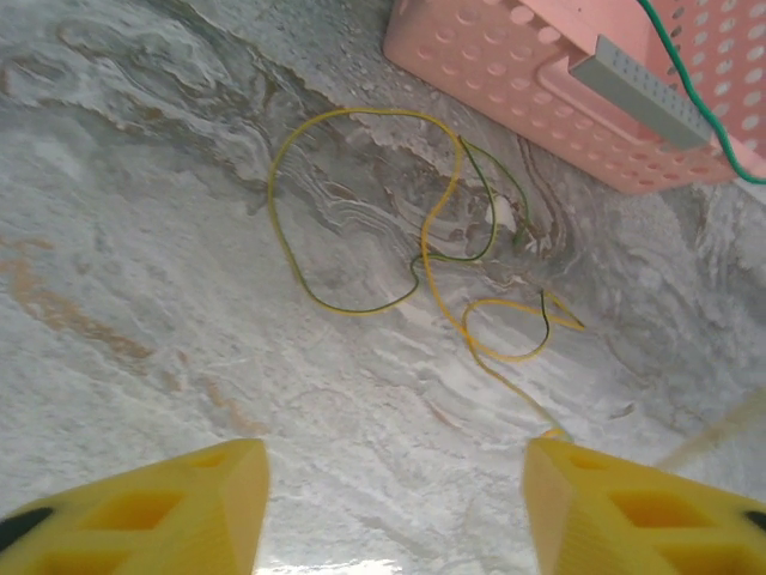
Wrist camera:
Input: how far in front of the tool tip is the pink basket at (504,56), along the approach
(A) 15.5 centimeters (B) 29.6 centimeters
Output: (A)
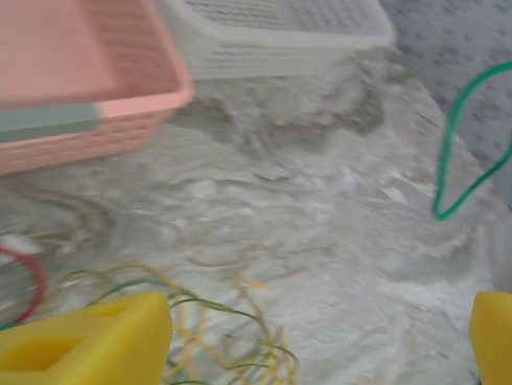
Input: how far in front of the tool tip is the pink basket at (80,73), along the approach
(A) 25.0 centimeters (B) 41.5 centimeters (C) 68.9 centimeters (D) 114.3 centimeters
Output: (A)
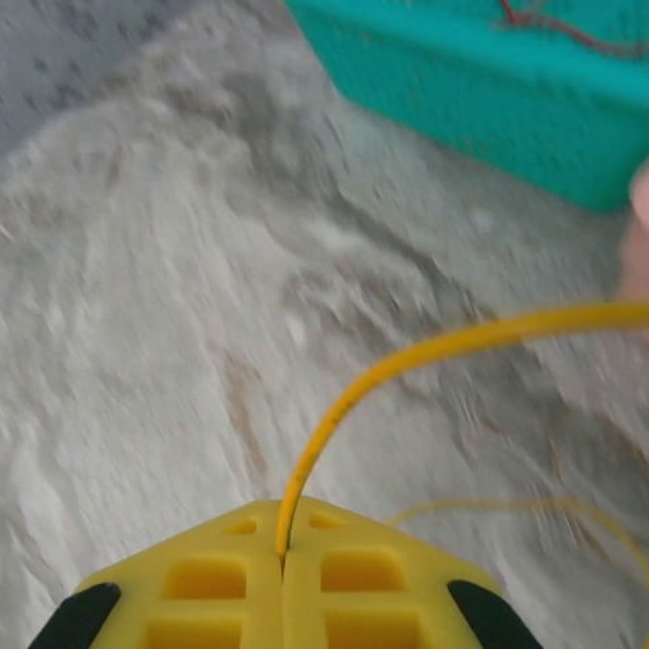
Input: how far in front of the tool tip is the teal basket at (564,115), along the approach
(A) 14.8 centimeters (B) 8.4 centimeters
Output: (A)
